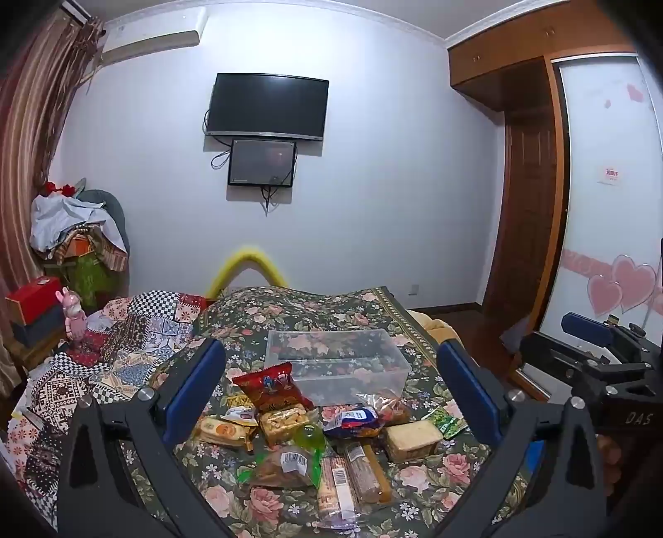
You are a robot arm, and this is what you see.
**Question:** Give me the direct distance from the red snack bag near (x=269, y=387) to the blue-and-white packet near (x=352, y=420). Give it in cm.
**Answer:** 12.9

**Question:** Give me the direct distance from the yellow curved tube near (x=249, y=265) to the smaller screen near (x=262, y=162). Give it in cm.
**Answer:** 65.7

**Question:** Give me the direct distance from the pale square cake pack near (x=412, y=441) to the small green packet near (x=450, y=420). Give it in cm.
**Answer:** 9.9

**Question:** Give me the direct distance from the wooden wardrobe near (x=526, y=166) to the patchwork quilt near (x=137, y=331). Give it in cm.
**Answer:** 283.2

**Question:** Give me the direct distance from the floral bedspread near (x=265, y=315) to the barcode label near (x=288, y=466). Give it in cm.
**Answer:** 47.3

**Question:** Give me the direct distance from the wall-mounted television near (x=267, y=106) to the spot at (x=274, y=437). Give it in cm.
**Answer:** 158.6

